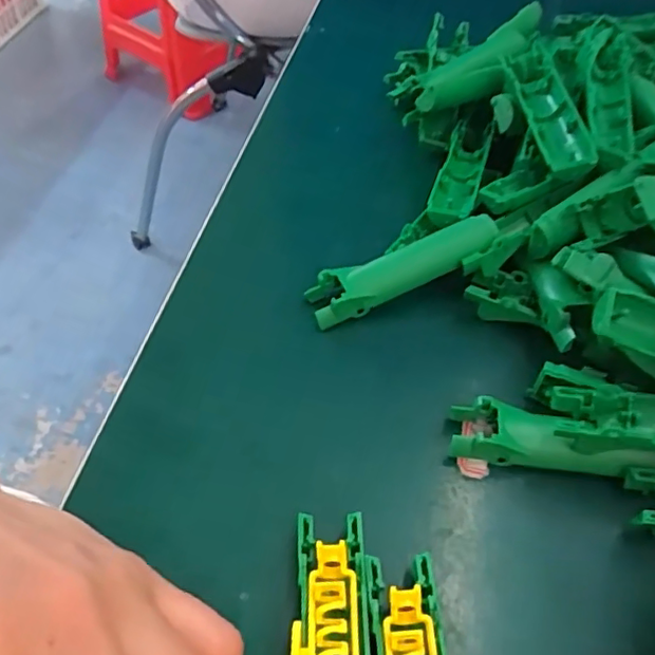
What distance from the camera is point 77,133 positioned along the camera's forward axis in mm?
1574

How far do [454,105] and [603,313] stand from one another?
147 mm

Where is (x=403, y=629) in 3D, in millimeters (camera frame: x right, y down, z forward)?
(20, 78, 161)

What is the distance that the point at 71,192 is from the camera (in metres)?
1.41

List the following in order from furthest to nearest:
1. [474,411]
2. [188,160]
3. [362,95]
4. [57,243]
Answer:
[188,160], [57,243], [362,95], [474,411]

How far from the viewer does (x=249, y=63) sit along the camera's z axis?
938 mm

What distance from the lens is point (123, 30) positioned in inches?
62.12

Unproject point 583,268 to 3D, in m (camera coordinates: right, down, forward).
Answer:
(0.085, -0.019, 0.206)

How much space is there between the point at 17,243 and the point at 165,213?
30.7 cm

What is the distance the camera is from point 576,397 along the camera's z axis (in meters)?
0.20

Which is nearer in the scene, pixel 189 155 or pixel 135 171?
pixel 135 171

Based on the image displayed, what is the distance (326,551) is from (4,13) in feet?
6.95

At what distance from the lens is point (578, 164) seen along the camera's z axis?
0.780 ft

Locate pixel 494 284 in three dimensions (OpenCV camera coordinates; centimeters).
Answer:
(6.6, -1.7, 24.5)

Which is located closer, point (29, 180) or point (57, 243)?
point (57, 243)

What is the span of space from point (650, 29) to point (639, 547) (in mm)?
293

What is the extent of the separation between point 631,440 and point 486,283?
8.1 centimetres

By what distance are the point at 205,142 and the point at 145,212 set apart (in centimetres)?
34.0

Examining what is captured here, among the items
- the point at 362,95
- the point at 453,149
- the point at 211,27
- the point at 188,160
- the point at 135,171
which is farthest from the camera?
the point at 188,160

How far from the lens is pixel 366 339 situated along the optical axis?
0.24 metres

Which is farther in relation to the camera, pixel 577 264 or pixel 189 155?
pixel 189 155

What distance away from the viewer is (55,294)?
1.22 m

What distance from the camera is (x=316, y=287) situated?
24.3 centimetres
